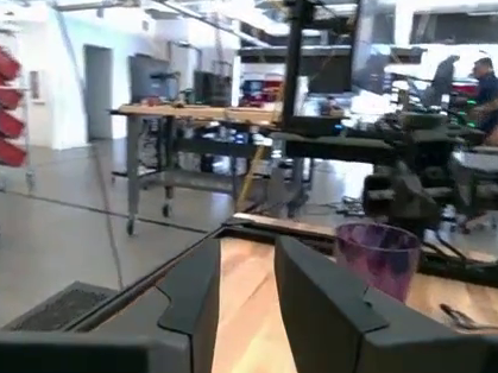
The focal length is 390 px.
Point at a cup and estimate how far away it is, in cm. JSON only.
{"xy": [379, 258], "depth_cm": 39.7}
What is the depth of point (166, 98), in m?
4.518
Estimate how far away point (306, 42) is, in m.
1.148
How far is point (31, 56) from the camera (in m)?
5.324
